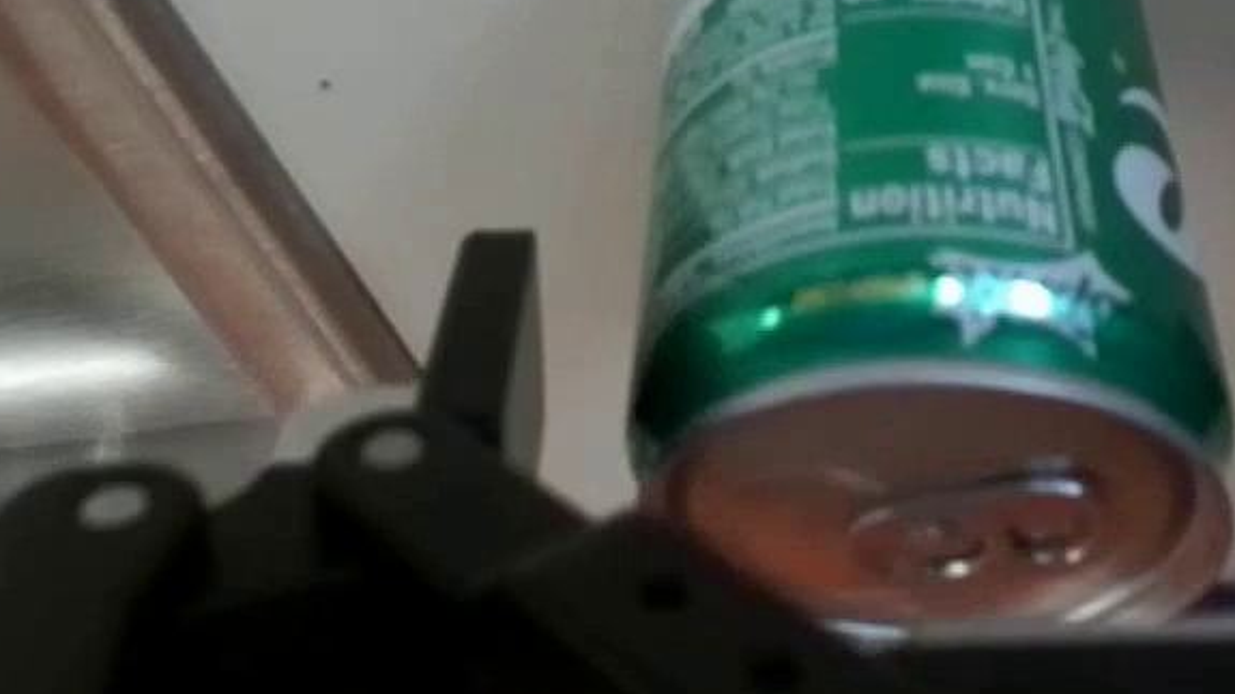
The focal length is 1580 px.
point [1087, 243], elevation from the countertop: 9 centimetres
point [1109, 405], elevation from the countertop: 10 centimetres
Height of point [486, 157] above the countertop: 0 centimetres
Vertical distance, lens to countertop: 18 centimetres
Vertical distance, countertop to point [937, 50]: 7 centimetres
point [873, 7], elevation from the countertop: 6 centimetres
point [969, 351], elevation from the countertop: 10 centimetres
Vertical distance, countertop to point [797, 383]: 10 centimetres
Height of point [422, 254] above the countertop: 0 centimetres
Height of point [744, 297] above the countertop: 9 centimetres
